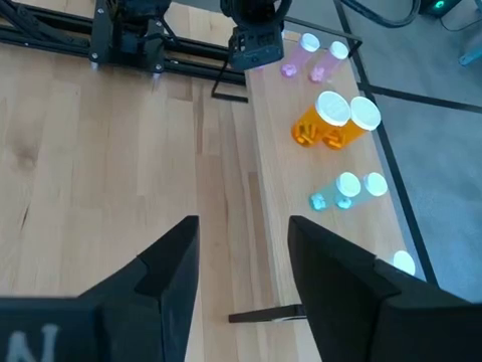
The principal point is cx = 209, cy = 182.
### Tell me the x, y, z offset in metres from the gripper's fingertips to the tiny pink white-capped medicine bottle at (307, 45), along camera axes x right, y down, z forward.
[0.125, -0.202, 0.331]

